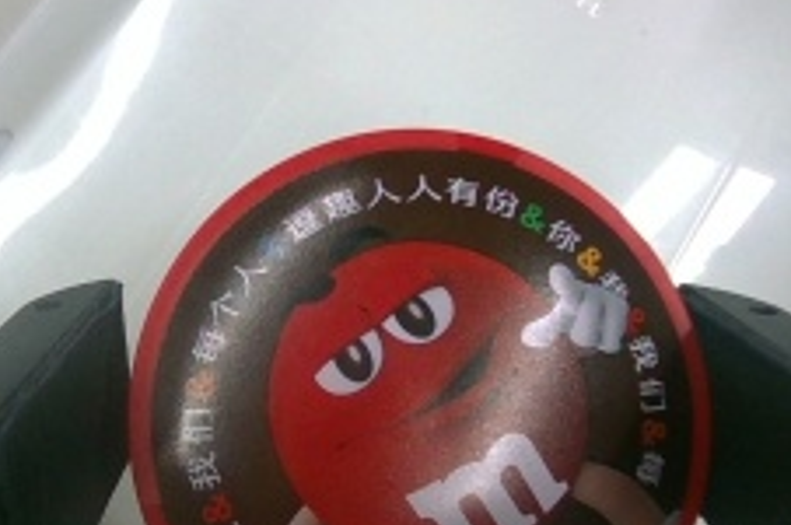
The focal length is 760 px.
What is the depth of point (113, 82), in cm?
16.0
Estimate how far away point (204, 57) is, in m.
0.163
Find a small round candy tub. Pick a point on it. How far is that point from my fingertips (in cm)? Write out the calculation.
Where the fingertips would meet: at (411, 367), depth ≈ 11.2 cm
Small round candy tub: at (414, 421), depth ≈ 7.7 cm
Ahead = object depth - fingertip depth = 7.7 - 11.2 = -3.5 cm
Right of the fingertips ≈ -0.3 cm
Down from the fingertips ≈ 0.5 cm
Straight-line distance = √(ahead² + right² + down²) = √((-3.5)² + (-0.3)² + 0.5²) = 3.5 cm
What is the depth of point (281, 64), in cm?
16.4
